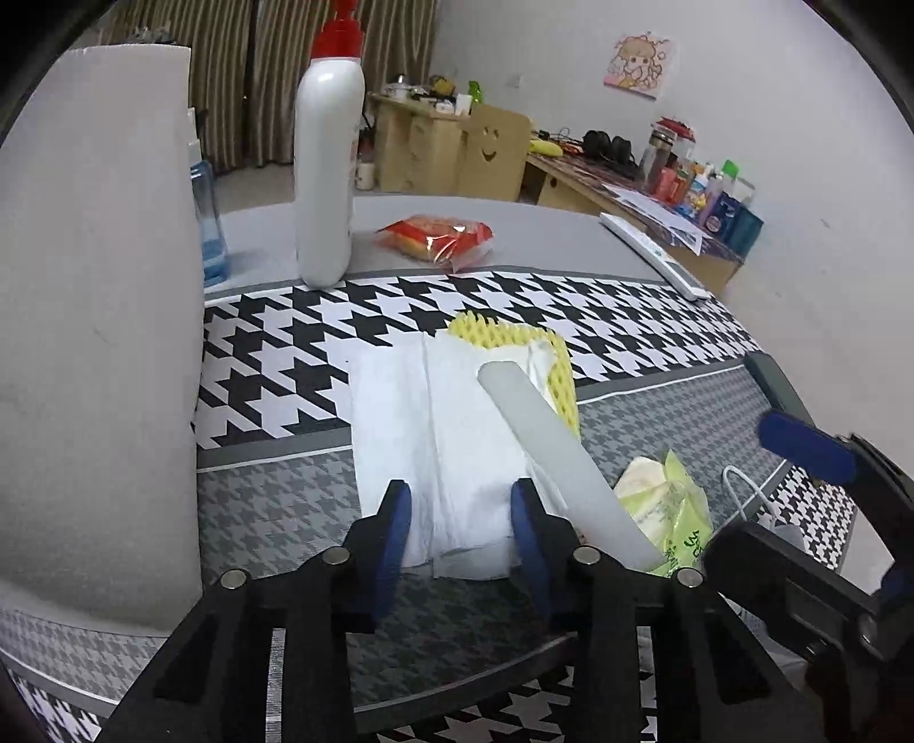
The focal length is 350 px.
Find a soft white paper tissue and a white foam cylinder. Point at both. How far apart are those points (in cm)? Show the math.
Soft white paper tissue: pixel (435, 435), depth ~ 14.2 cm
White foam cylinder: pixel (563, 458), depth ~ 14.5 cm
Offset in the image plane ~ 5.5 cm
Depth offset = 14.5 - 14.2 = 0.3 cm
Distance = sqrt(offset in the image plane**2 + depth offset**2) = sqrt(5.5**2 + 0.3**2) = 5.5 cm
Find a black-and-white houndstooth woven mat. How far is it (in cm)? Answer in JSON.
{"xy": [572, 303], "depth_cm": 25.8}
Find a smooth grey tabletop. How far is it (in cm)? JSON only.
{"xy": [543, 229], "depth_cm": 34.9}
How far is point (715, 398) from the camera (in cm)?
22.9
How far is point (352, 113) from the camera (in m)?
0.14
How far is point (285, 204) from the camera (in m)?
0.29
